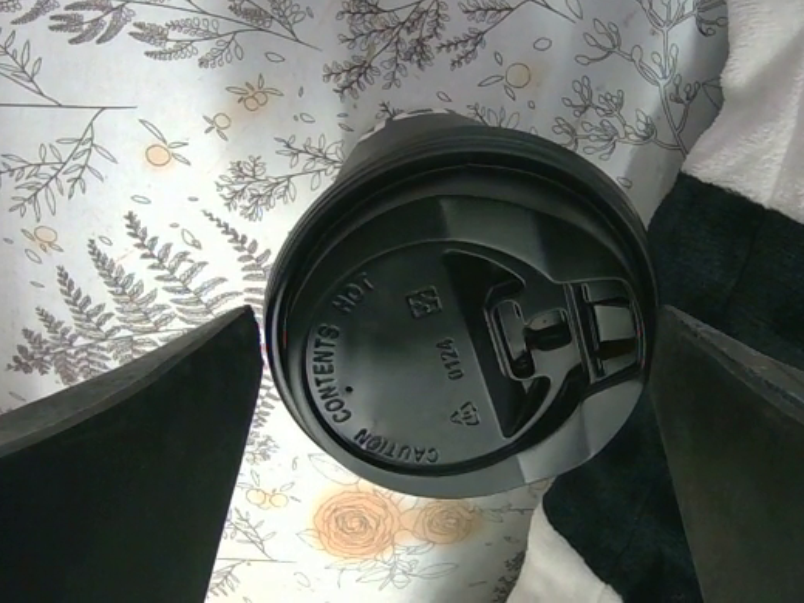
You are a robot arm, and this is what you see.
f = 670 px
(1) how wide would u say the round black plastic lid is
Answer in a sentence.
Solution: The round black plastic lid measures 8.1 cm across.
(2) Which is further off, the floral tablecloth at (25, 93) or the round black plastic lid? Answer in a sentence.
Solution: Checking the floral tablecloth against the round black plastic lid, the farther from the camera turns out to be the floral tablecloth.
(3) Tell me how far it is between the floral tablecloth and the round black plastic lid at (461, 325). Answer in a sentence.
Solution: As the crow flies, the floral tablecloth to the round black plastic lid is 19.4 cm.
